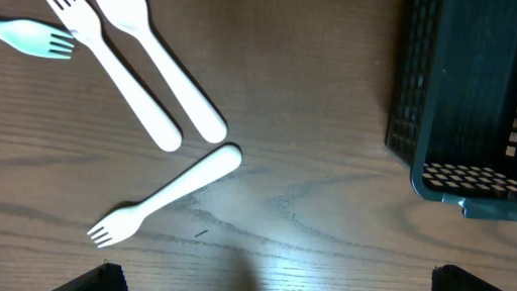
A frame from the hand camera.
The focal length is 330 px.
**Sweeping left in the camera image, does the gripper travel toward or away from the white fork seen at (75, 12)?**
toward

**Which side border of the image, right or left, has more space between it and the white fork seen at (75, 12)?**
right

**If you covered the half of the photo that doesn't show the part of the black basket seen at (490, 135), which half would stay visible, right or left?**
right

